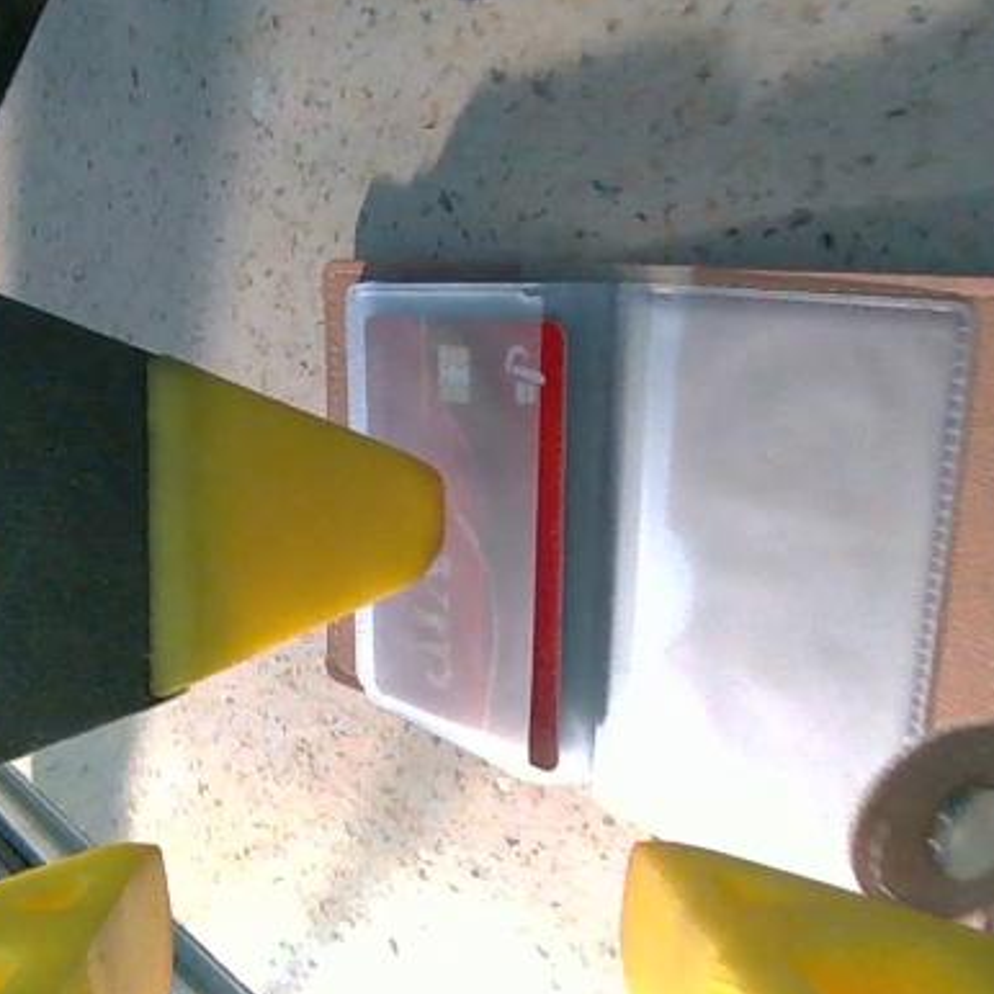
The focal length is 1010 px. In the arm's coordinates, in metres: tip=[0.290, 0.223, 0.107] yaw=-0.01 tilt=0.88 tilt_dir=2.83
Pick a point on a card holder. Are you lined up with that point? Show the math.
Card holder: pixel (763, 539)
Where the gripper would land if lowered straight down: (839, 665)
Gap right in the image ~ -0.013 m
Gap up in the image ~ 0.017 m
Image right, in the arm's axes = (cos(yaw), sin(yaw)) = (cos(-0.01), sin(-0.01)) = (1.000, -0.010)
Image up, in the arm's axes = (-sin(yaw), cos(yaw)) = (0.010, 1.000)
Move = gap right * image right + gap up * image up = -0.013 * (1.000, -0.010) + 0.017 * (0.010, 1.000) = (-0.013, 0.017) m
Target = tip + move = (0.290, 0.223) + (-0.013, 0.017) = (0.277, 0.240) m
Length of the move = sqrt((-0.013)**2 + 0.017**2) = 0.021 m
Lined up (within 0.02 m)? 0.021 >= 0.02, so no
